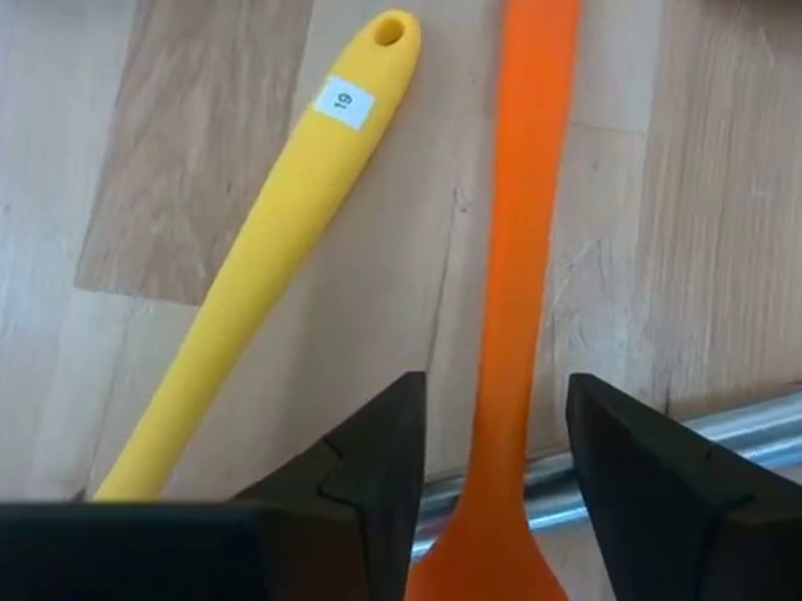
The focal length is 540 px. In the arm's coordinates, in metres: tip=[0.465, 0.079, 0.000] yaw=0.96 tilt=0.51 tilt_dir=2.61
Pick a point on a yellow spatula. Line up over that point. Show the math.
Yellow spatula: pixel (256, 282)
Spot straight below the gripper: (501, 393)
Error right in the image: about -0.050 m
Error up in the image: about 0.022 m
Image right, in the arm's axes = (cos(yaw), sin(yaw)) = (cos(0.96), sin(0.96)) = (0.574, 0.819)
Image up, in the arm's axes = (-sin(yaw), cos(yaw)) = (-0.819, 0.574)
Move = error right * image right + error up * image up = -0.050 * (0.574, 0.819) + 0.022 * (-0.819, 0.574) = (-0.047, -0.028) m
Target = tip + move = (0.465, 0.079) + (-0.047, -0.028) = (0.418, 0.051) m
Length of the move = sqrt((-0.047)^2 + (-0.028)^2) = 0.055 m
Lined up before the move (within 0.02 m)? 0.055 >= 0.02, so no
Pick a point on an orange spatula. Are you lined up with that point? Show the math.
Orange spatula: pixel (518, 252)
Spot straight below the gripper: (501, 393)
Error right in the image: about 0.004 m
Error up in the image: about 0.029 m
Image right, in the arm's axes = (cos(yaw), sin(yaw)) = (cos(0.96), sin(0.96)) = (0.574, 0.819)
Image up, in the arm's axes = (-sin(yaw), cos(yaw)) = (-0.819, 0.574)
Move = error right * image right + error up * image up = 0.004 * (0.574, 0.819) + 0.029 * (-0.819, 0.574) = (-0.021, 0.020) m
Target = tip + move = (0.465, 0.079) + (-0.021, 0.020) = (0.444, 0.099) m
Length of the move = sqrt((-0.021)^2 + 0.020^2) = 0.029 m
Lined up (within 0.02 m)? 0.029 >= 0.02, so no
